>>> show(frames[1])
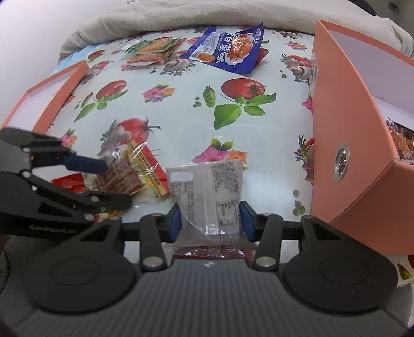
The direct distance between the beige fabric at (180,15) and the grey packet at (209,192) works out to 59.2 cm.
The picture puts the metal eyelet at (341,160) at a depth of 10.9 cm.
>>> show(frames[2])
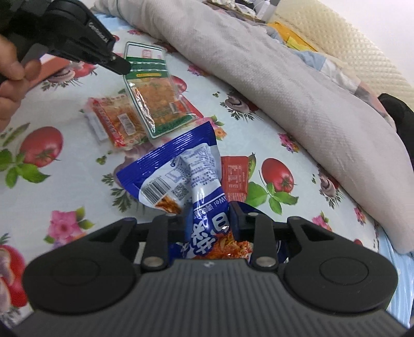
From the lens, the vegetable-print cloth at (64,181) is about 17.5 cm away.
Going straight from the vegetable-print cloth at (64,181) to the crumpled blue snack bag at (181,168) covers 14.8 cm.
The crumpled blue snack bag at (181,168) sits 15.6 cm from the camera.
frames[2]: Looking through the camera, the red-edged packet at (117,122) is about 24.9 cm away.
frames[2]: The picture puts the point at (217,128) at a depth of 32.0 cm.
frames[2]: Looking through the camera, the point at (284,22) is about 128.4 cm away.
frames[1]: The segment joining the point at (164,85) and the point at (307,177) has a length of 26.4 cm.
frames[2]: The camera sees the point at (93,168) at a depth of 20.2 cm.
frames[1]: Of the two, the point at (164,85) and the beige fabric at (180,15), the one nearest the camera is the point at (164,85).
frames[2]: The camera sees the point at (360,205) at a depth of 36.9 cm.
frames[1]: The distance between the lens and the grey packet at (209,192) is 14.3 cm.
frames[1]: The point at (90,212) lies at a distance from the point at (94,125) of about 19.3 cm.
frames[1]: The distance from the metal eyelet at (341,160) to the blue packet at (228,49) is 30.6 cm.
